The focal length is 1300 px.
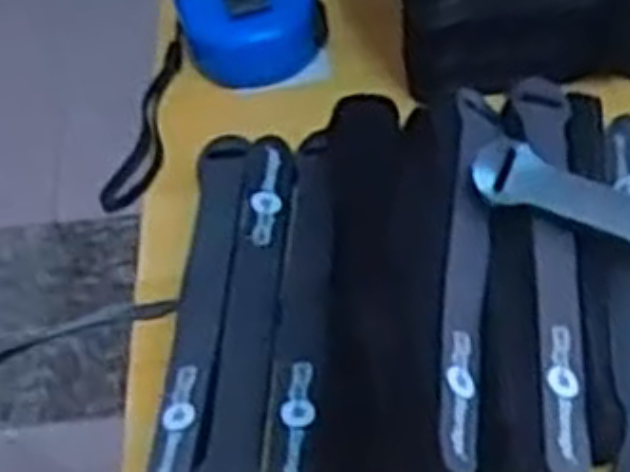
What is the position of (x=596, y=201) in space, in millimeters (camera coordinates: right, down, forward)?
(117, -14, 538)

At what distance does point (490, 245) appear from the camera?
1.739 ft

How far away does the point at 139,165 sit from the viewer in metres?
0.642

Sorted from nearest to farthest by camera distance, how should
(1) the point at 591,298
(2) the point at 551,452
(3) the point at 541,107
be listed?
(2) the point at 551,452, (1) the point at 591,298, (3) the point at 541,107

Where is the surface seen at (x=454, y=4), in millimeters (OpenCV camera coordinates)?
(62, -103, 582)

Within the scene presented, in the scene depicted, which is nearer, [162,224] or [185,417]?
[185,417]

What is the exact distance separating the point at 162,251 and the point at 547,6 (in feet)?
0.683

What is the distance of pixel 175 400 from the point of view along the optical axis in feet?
1.718

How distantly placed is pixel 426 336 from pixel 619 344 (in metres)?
0.080

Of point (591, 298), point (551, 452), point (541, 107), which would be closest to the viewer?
point (551, 452)

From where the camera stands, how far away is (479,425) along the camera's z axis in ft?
1.572

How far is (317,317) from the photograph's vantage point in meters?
0.552

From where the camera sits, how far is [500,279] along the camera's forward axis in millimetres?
521

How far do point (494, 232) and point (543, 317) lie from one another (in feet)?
0.148

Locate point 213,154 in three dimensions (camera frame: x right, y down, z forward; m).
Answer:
(-0.047, -0.038, 0.615)

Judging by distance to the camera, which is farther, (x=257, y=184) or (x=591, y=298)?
(x=257, y=184)

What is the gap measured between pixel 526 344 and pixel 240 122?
0.739ft

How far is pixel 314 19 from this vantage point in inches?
26.16

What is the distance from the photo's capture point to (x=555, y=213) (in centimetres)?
53.2

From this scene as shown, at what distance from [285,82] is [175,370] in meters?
0.196

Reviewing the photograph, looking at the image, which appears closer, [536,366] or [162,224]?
[536,366]

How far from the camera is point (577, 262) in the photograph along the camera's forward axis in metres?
0.528

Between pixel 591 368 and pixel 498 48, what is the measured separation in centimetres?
17.5
